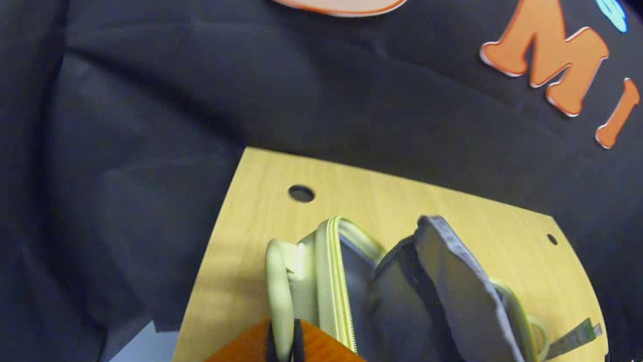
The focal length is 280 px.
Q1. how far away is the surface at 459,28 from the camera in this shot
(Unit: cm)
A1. The depth is 41.2 centimeters.

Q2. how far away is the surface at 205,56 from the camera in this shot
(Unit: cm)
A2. The depth is 46.1 centimeters.

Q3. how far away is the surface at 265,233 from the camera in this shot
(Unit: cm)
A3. The depth is 47.9 centimeters.

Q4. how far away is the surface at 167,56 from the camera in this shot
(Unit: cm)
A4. The depth is 44.2 centimeters.

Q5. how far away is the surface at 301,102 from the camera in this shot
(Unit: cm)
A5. The depth is 56.1 centimeters.

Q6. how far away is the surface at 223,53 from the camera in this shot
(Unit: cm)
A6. The depth is 46.2 centimeters.

